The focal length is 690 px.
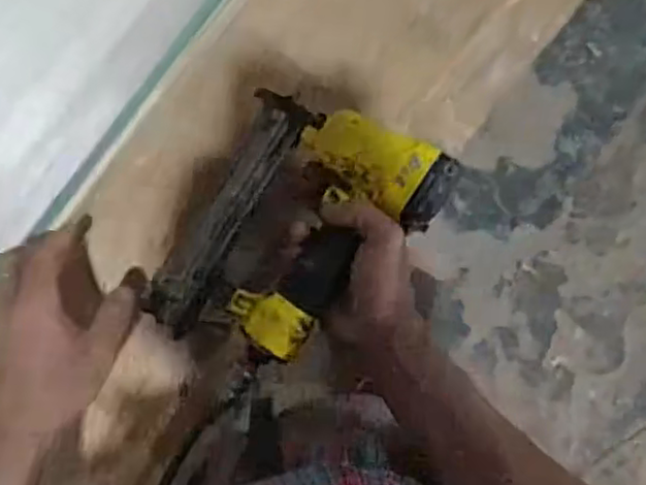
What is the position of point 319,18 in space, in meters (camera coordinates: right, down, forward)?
(-0.003, -0.204, 0.630)

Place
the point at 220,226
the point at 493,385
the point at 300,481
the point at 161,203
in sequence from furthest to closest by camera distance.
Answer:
the point at 493,385 → the point at 161,203 → the point at 220,226 → the point at 300,481

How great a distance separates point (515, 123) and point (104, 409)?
1101mm

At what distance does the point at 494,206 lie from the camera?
1451 millimetres

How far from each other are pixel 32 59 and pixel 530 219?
3.636 feet

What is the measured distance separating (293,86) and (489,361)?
0.944m

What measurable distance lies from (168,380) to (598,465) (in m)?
1.142

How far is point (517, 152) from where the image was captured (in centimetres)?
145.8

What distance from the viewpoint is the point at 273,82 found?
619 mm

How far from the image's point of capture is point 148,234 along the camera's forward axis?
0.609 metres

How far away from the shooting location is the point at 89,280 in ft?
2.026

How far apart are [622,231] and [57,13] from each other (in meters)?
1.251

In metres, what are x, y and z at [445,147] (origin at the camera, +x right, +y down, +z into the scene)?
(0.110, -0.086, 0.621)

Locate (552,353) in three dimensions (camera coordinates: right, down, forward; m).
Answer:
(0.470, 0.227, 1.415)

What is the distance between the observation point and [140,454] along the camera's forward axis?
0.607m

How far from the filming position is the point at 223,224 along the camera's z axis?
55.3cm

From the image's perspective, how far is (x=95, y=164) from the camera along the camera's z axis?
0.584 metres

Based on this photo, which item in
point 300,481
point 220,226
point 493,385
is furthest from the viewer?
point 493,385

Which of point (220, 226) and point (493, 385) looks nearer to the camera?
point (220, 226)

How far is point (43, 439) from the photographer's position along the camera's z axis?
43.2 cm

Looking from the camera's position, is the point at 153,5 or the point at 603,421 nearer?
the point at 153,5

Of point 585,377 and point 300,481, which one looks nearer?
point 300,481

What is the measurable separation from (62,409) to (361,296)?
21.6cm
